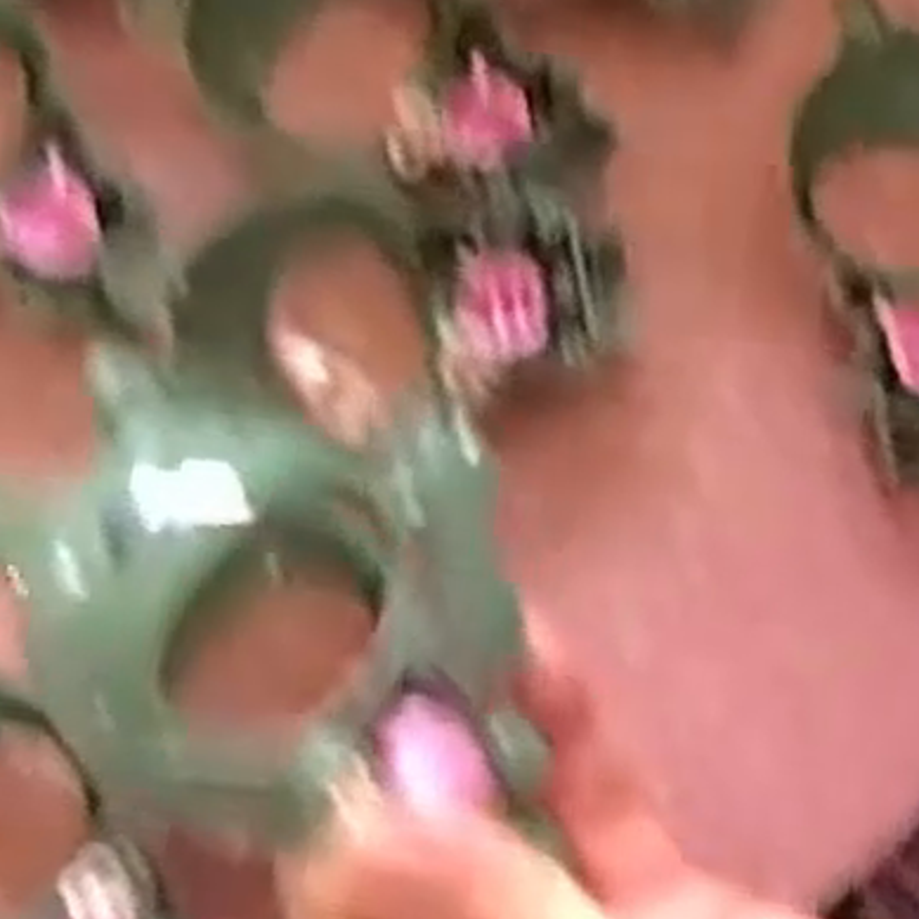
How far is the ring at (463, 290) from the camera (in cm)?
34.5
